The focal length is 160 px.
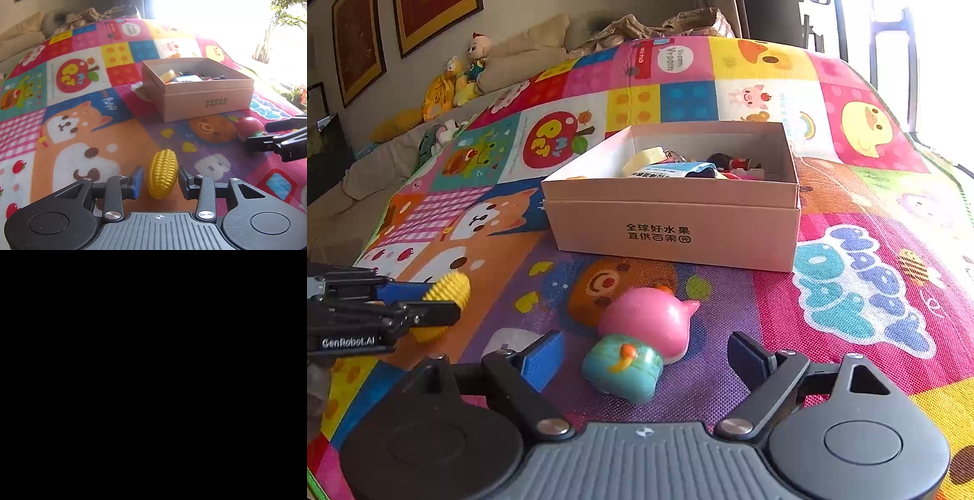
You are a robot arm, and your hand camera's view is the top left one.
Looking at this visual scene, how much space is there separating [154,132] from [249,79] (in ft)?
0.76

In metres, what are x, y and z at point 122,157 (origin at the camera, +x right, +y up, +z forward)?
(-0.042, -0.044, 0.211)

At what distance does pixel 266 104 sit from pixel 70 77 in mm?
564

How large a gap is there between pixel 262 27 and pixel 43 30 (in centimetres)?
215.6

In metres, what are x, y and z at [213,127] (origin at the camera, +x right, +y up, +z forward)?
(0.103, -0.004, 0.257)

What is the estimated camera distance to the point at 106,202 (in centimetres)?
7.0

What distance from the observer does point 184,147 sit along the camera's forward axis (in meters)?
0.22

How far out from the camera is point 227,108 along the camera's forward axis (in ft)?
0.94

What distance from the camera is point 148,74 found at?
336mm

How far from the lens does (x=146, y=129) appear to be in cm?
26.0

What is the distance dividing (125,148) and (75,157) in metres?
0.08

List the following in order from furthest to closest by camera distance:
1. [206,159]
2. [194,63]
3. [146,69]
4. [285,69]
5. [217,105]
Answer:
[285,69] > [194,63] > [146,69] > [217,105] > [206,159]

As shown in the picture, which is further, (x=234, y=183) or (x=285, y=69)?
(x=285, y=69)

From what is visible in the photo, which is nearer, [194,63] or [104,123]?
[104,123]

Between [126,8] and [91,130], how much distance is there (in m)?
0.85

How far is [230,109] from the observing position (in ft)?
0.95

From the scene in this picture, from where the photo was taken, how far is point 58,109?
345 millimetres

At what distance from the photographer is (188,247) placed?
4.1cm

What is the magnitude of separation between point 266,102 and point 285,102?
10.6 centimetres

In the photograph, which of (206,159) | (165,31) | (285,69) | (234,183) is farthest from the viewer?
(285,69)

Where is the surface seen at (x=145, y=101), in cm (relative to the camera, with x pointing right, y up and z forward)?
(-1.8, 5.4, 34.8)

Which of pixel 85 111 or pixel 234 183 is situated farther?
pixel 85 111

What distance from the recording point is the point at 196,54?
60.6 cm
